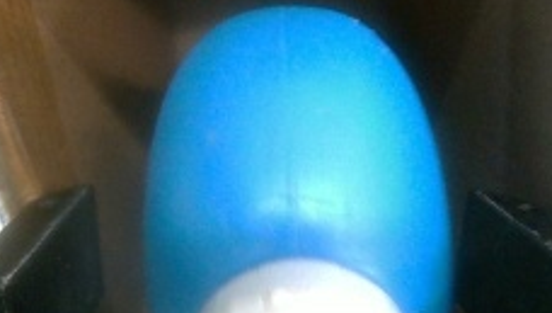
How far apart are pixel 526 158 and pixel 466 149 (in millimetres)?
40

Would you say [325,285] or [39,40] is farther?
[39,40]

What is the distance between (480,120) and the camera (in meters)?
0.126

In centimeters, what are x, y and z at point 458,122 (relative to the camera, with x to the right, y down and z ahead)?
(4.8, -0.9, 14.5)

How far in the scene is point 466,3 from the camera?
13.9cm

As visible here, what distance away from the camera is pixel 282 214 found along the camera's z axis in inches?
2.97

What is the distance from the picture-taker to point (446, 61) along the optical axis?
0.155 m

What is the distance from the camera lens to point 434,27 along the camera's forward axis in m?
0.163

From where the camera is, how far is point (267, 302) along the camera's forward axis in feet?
0.226

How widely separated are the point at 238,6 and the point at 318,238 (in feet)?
0.582

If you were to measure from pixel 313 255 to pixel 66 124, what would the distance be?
0.051 m

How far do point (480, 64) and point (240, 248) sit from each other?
8.5cm

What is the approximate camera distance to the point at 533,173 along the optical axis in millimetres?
90

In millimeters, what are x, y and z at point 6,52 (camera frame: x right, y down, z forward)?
(-48, -18, 90)

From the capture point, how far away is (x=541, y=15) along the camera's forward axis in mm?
102

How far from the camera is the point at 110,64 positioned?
133mm

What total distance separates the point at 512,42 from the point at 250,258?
0.247 feet

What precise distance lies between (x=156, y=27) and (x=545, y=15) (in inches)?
5.50

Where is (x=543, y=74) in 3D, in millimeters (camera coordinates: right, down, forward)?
(49, -15, 103)
